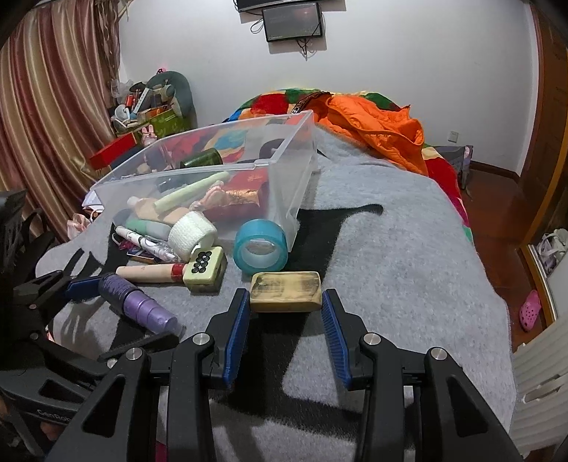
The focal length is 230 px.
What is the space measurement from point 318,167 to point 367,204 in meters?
0.110

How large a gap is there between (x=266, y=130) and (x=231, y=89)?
5.657ft

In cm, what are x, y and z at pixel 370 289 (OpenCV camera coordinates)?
(6.0, 4.0, 14.6)

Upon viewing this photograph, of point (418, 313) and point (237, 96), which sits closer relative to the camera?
point (418, 313)

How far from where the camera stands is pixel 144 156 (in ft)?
0.974

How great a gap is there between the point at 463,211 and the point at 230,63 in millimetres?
1843

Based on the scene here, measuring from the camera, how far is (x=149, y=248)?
186 mm

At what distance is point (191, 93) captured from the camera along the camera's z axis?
1.575 metres

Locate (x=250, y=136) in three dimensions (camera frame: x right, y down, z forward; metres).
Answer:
(-0.045, -0.128, 0.289)

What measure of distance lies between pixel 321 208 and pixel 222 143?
0.183m

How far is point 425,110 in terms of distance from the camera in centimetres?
134.9

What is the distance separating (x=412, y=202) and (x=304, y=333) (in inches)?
6.71

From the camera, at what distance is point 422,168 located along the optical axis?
1.514 ft

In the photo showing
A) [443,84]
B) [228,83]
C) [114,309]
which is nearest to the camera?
[114,309]

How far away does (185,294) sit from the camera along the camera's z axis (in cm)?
16.1

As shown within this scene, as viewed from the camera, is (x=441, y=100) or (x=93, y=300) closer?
(x=93, y=300)

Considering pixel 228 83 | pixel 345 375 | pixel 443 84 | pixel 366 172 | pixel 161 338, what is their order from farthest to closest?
pixel 228 83 > pixel 443 84 > pixel 366 172 > pixel 161 338 > pixel 345 375

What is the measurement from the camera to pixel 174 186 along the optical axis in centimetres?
17.3

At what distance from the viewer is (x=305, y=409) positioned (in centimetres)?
9.1

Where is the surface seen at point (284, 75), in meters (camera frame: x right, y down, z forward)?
(0.002, -1.192, 1.456)

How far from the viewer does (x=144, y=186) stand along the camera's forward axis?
182mm

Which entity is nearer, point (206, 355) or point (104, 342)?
point (206, 355)

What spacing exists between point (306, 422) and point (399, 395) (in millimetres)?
67
